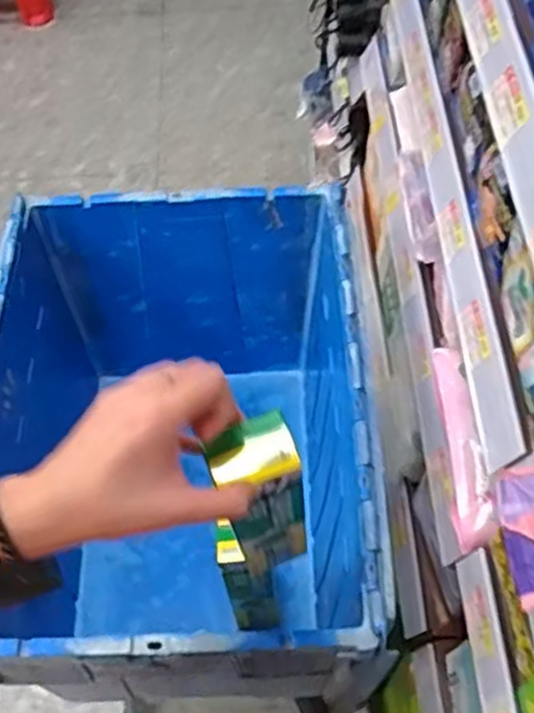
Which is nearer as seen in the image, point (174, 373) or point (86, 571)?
point (174, 373)

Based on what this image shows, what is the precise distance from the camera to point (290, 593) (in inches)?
37.79

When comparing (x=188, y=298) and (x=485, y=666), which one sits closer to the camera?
(x=485, y=666)

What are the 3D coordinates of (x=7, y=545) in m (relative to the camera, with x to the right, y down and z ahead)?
(-0.140, 0.101, 0.404)

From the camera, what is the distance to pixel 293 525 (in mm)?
578

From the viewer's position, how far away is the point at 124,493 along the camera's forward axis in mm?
415

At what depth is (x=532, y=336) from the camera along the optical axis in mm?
587

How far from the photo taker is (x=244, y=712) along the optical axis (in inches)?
50.85

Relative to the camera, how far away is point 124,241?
1.02 metres

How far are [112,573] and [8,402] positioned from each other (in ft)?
0.98

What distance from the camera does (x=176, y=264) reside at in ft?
3.44

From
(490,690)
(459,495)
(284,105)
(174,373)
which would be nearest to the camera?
(174,373)

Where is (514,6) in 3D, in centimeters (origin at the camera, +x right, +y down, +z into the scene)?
(18.4, -25.8, 62.2)

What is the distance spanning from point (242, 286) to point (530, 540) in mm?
652

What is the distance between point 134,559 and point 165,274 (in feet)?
1.26

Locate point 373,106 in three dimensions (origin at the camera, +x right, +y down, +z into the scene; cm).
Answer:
(16.3, -38.0, 126.1)

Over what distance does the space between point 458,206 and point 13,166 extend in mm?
1768

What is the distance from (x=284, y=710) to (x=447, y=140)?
38.12 inches

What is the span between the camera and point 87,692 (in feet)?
2.89

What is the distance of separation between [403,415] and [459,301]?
318 millimetres

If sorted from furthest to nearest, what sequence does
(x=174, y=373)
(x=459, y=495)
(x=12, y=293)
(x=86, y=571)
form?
(x=86, y=571) → (x=12, y=293) → (x=459, y=495) → (x=174, y=373)

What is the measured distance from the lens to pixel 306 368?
3.885 ft

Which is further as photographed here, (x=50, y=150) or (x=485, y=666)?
(x=50, y=150)
